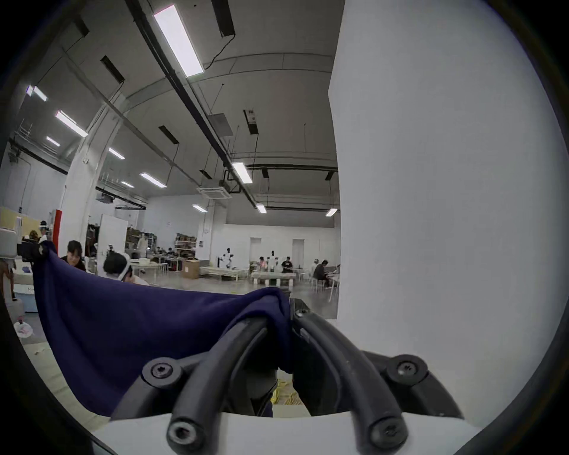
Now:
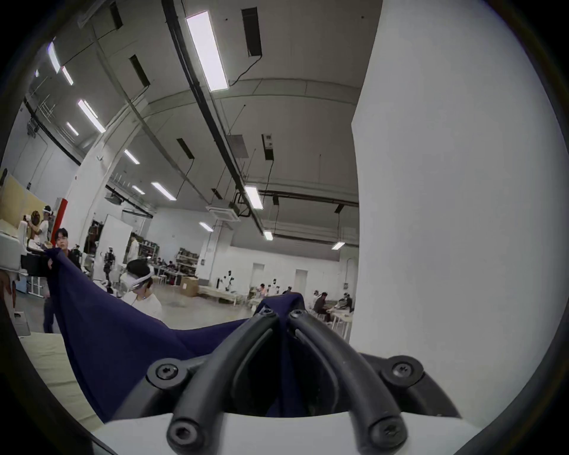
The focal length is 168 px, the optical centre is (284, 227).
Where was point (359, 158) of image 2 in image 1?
[335, 124]
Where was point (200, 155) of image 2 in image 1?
[184, 139]
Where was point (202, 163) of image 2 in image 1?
[187, 146]
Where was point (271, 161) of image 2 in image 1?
[256, 135]
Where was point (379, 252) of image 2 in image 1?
[355, 208]
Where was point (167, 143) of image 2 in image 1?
[150, 133]
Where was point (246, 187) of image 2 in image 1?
[234, 163]
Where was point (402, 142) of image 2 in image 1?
[368, 106]
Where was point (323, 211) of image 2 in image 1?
[313, 179]
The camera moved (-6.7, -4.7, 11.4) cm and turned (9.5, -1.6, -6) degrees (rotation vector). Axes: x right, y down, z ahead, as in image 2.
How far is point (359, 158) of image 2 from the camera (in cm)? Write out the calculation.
Match in image 1: (335, 124)
Lens distortion: too large to triangulate
Estimated depth ≈ 130.9 cm
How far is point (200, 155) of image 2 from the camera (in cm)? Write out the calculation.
Match in image 1: (184, 139)
Lens distortion: too large to triangulate
Estimated depth ≈ 564.8 cm
